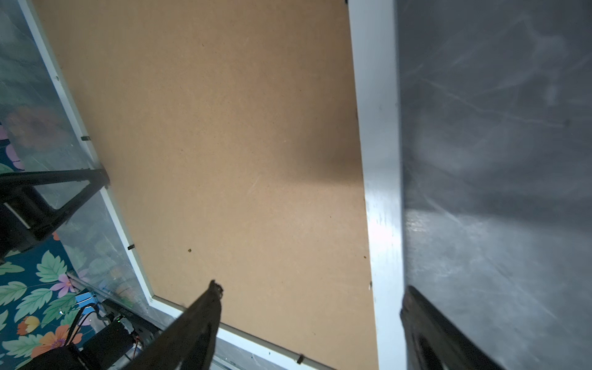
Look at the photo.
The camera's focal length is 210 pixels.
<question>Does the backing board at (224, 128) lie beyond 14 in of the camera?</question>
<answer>No.</answer>
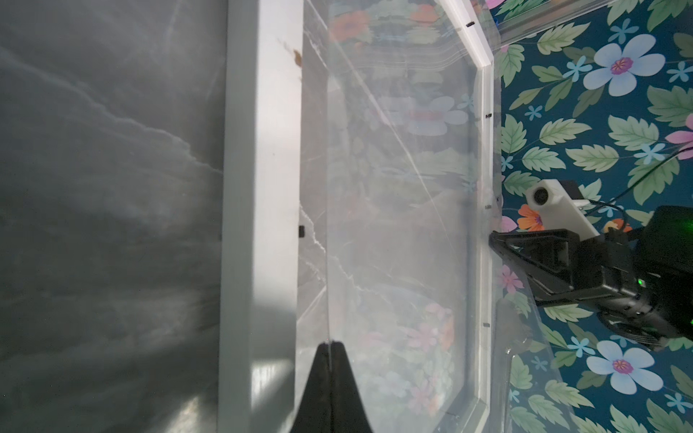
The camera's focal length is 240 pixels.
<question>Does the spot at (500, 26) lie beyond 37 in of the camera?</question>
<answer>No.</answer>
